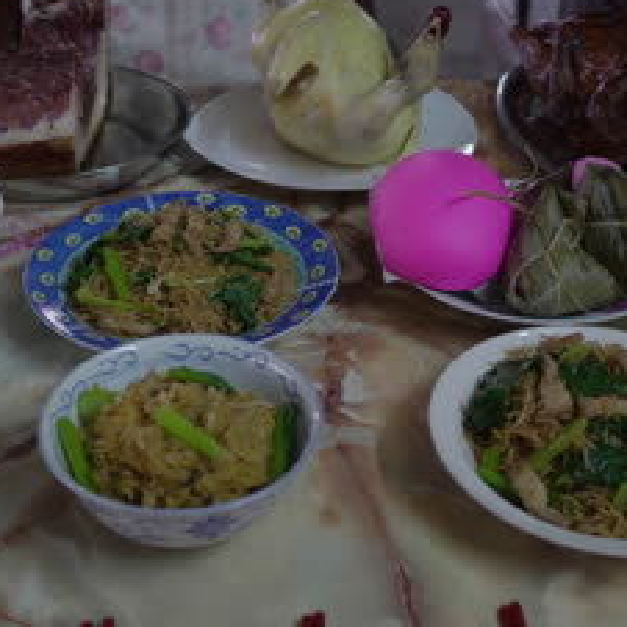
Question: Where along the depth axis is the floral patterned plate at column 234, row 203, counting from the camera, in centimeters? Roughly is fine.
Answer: About 106cm

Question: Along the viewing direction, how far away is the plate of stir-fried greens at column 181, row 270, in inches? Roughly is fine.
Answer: About 38in

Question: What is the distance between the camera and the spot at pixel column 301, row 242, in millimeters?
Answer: About 1014mm

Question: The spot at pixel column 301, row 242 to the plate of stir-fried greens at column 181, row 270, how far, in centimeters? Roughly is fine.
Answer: About 10cm

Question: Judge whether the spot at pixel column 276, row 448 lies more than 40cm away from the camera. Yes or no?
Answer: Yes

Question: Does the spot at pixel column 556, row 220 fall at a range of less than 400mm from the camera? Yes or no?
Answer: No

